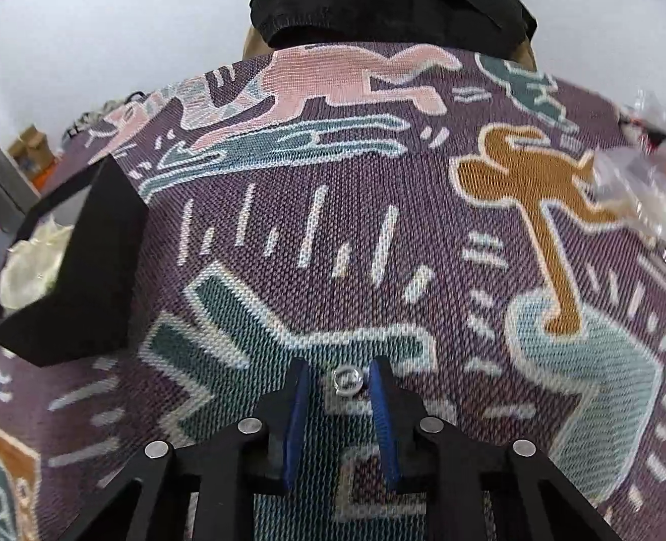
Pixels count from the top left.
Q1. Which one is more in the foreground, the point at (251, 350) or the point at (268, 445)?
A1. Weighing the point at (251, 350) against the point at (268, 445) for camera distance, the nearer is the point at (268, 445).

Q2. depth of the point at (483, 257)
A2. In camera coordinates, the point at (483, 257) has a depth of 149mm.

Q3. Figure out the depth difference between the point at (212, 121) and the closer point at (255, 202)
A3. The point at (212, 121) sits deeper in the scene than the point at (255, 202), by 85mm.

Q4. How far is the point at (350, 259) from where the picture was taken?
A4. In camera coordinates, the point at (350, 259) has a depth of 159mm.

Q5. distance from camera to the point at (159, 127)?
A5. Seen from the camera, the point at (159, 127) lies at a depth of 301mm.

